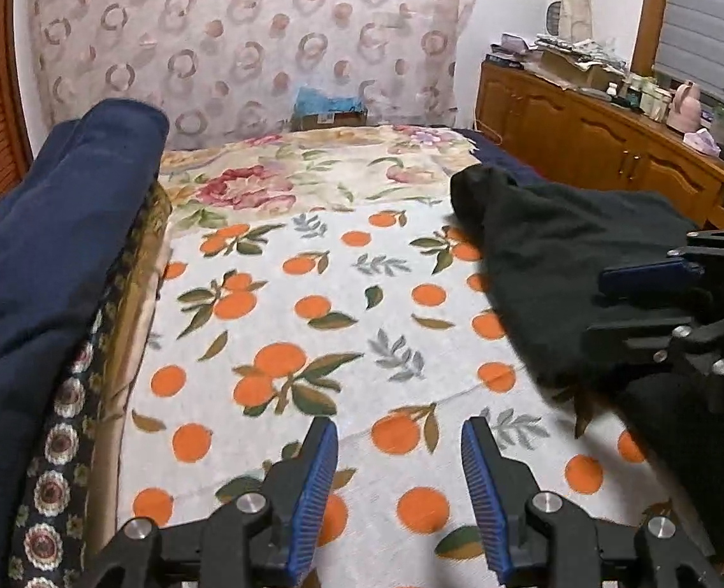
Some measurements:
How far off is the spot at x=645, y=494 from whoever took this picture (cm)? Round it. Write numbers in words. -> Thirteen centimetres.
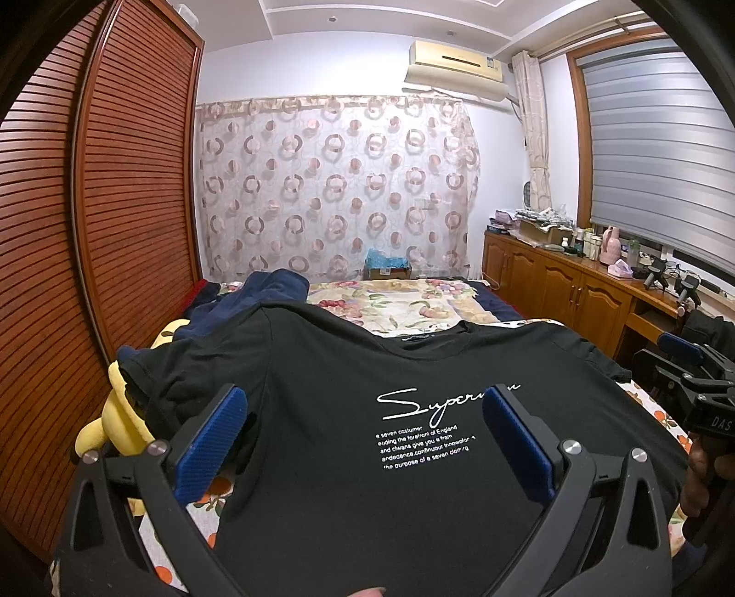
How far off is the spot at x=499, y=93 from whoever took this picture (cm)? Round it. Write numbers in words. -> One hundred sixty-six centimetres.
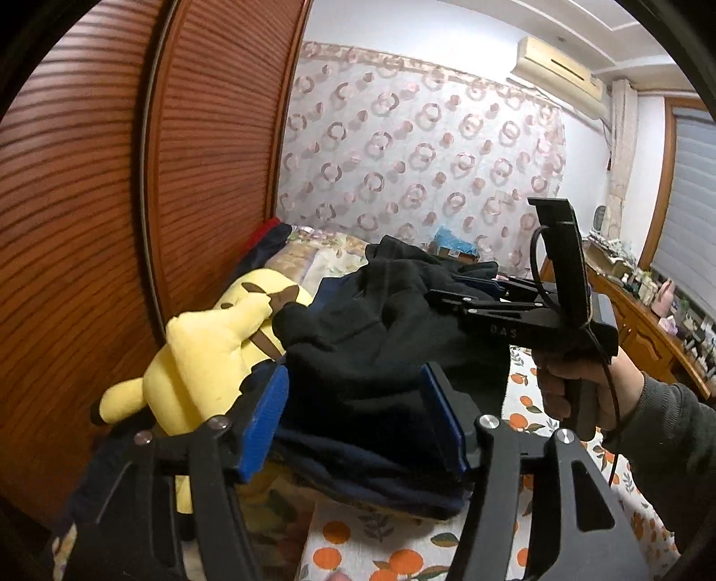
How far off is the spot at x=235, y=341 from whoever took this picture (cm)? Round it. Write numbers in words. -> Thirty-seven centimetres.
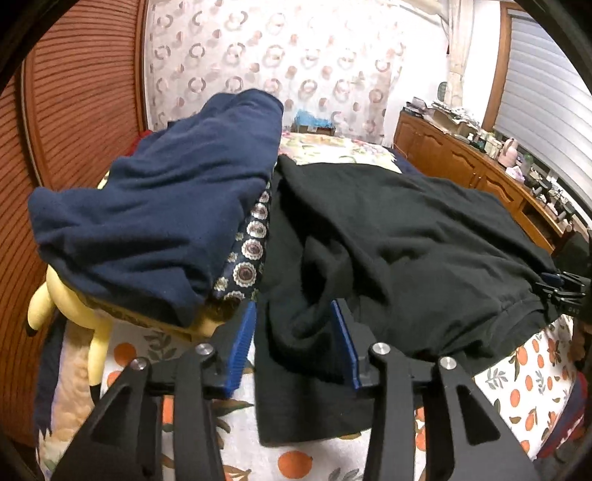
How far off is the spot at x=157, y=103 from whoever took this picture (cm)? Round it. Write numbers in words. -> One hundred fifty centimetres.
